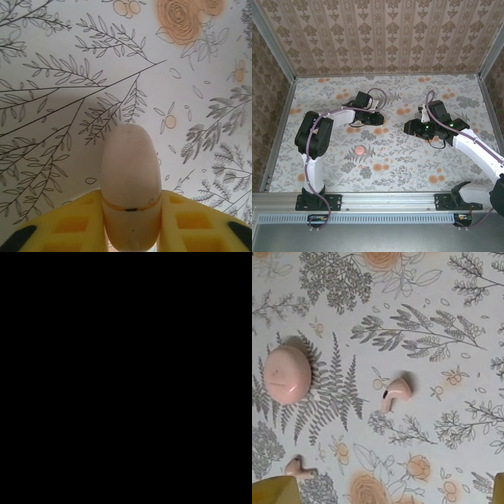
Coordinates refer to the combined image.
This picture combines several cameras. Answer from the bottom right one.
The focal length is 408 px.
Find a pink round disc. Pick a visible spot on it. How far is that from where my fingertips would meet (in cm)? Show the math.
Where the fingertips would meet: at (396, 493), depth ≈ 9.3 cm
Pink round disc: at (286, 375), depth ≈ 33.4 cm
Ahead = object depth - fingertip depth = 33.4 - 9.3 = 24.1 cm
Right of the fingertips ≈ -8.7 cm
Down from the fingertips ≈ -0.5 cm
Distance = √(ahead² + right² + down²) = √(24.1² + (-8.7)² + (-0.5)²) = 25.6 cm
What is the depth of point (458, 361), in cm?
26.0
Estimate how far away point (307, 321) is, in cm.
34.6
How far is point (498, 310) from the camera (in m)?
0.243
